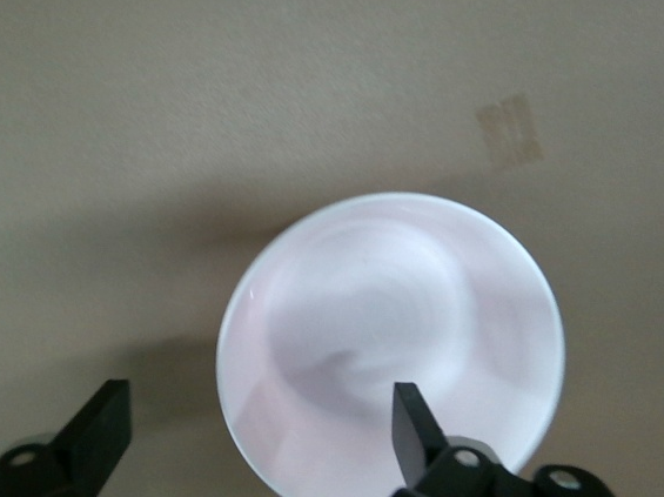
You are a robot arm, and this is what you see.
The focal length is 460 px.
Q1. Determine the lateral and vertical displacement of the end effector required to align it with the white bowl @ [388, 288] in the gripper's frame.
A1. The in-plane displacement between the gripper axis and the white bowl @ [388, 288] amounts to 0.051m right and 0.030m up.

Q2. How far in the gripper's pointing direction does the white bowl @ [388, 288] lie beyond the fingertips?
A2. The approach-axis offset between the TCP and the white bowl @ [388, 288] is 0.032m.

